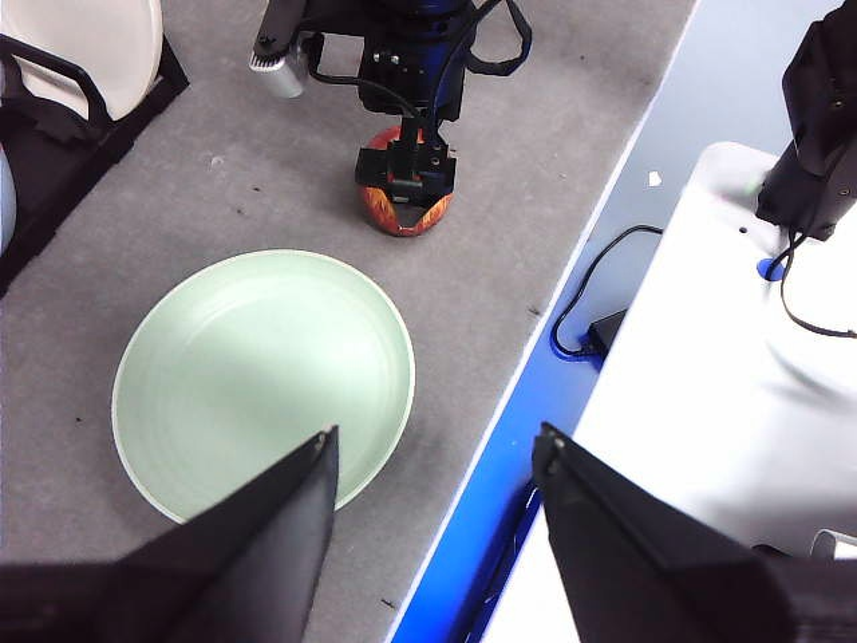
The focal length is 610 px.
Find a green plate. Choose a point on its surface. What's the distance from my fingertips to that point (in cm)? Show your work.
Where the fingertips would meet: at (438, 445), depth ≈ 13.3 cm
Green plate: at (275, 347), depth ≈ 44.3 cm
Forward = object depth − fingertip depth = 44.3 − 13.3 = 31.0 cm
Right of the fingertips ≈ -11.9 cm
Down from the fingertips ≈ -0.9 cm
Straight-line distance = √(forward² + right² + down²) = √(31.0² + (-11.9)² + (-0.9)²) = 33.2 cm
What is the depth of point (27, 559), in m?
0.388
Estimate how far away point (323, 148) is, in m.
0.522
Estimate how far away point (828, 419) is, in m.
0.411
